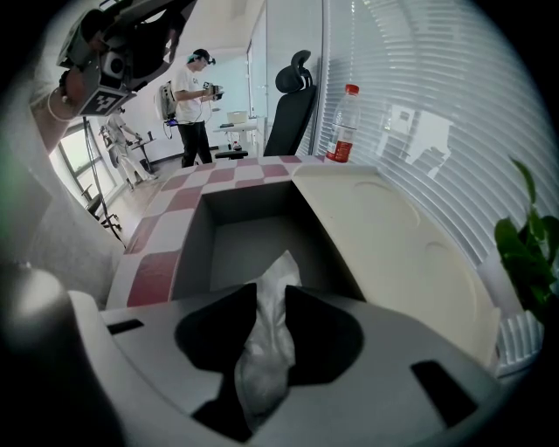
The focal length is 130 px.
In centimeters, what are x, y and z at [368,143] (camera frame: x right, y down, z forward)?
(32.8, -27.0, 35.5)

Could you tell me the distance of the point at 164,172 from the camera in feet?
7.848

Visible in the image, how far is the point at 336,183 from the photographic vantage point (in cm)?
13.8

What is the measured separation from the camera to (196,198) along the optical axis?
0.245 m

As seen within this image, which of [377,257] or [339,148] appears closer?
[377,257]

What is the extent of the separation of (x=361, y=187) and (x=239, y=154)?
989 millimetres

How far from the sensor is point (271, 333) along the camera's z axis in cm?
9.7

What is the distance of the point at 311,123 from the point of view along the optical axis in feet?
1.920

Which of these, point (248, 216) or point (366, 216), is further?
point (248, 216)

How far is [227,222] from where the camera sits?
0.602ft

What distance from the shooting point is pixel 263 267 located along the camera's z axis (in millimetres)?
142

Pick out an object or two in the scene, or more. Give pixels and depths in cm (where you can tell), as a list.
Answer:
- box [196,245]: 11.8 cm
- person [194,106]
- crumpled white plastic bag [266,345]

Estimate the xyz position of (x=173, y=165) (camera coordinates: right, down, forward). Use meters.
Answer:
(-2.456, -1.401, 2.659)

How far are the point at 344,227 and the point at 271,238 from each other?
0.313 feet

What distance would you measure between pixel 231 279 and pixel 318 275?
0.095m

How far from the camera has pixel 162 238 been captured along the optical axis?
17.0 cm

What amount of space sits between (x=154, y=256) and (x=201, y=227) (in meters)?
0.101

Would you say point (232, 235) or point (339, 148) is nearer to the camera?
point (232, 235)
